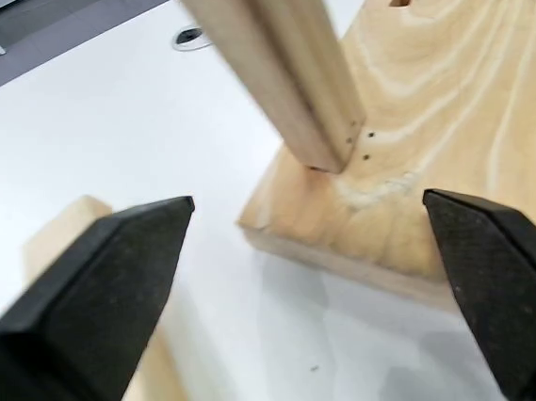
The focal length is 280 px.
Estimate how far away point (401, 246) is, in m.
0.10
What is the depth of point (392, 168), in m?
0.12
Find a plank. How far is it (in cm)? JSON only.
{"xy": [255, 1], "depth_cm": 7.2}
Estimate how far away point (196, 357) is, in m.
0.12
